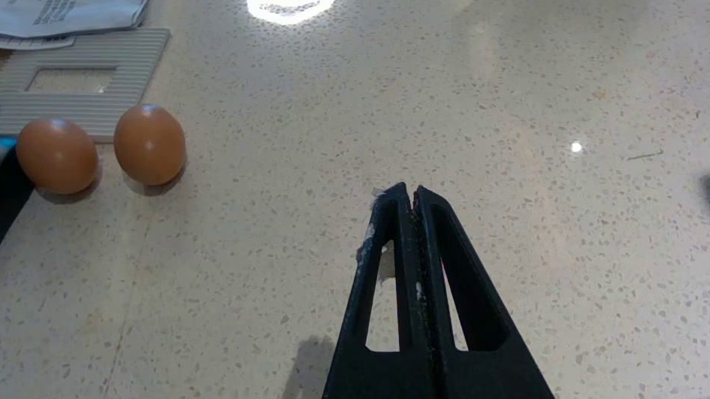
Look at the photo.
So how far away from us is point (253, 331) in this picture (centimeters)? Format: JSON Answer: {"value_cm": 26.9}
Determine whether point (639, 264) is positioned farther from the camera than point (552, 101). Format: JSON Answer: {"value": false}
what depth is point (689, 174) at
Measure in centimeters. Format: JSON Answer: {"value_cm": 30.3}
Estimate the camera's range to point (119, 266). Measure in centimeters. Format: JSON Answer: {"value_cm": 30.2}
From where this photo was taken, how far away is point (37, 304) (centimeters)? Format: JSON Answer: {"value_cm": 29.1}
Next, the distance between point (639, 264) and point (119, 266). Measure in centimeters. Format: JSON Answer: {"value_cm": 31.2}
From this vantage point, how far off is point (475, 128) (centimeters)? Format: JSON Answer: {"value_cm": 33.9}
How far apart are point (475, 128) and point (253, 331) in real space, point to point (centimeters)? Format: JSON Answer: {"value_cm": 20.0}
